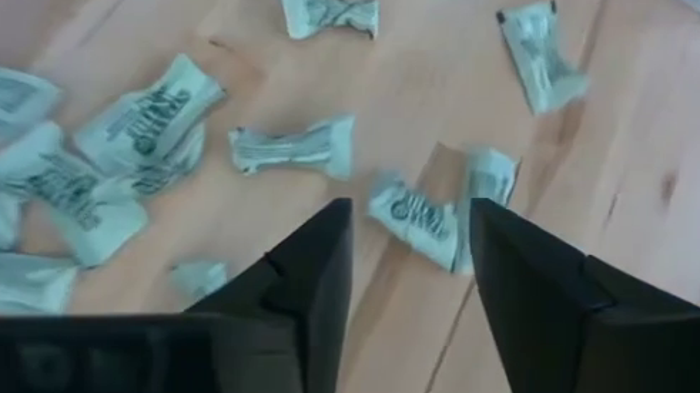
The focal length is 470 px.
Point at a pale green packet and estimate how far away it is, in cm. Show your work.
Location: (318, 10)
Edge pixels: (284, 9), (378, 9)
Size in the image = 378 − 284 = 94 px
True size ≈ 4.7 cm
Depth = focal length × true size ÷ size in the image = 470 × 4.7 ÷ 94 = 23.5 cm
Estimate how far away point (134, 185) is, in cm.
19.4
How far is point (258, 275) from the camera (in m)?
0.069
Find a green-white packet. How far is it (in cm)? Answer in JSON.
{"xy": [4, 98], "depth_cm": 19.1}
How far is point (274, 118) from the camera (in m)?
0.217
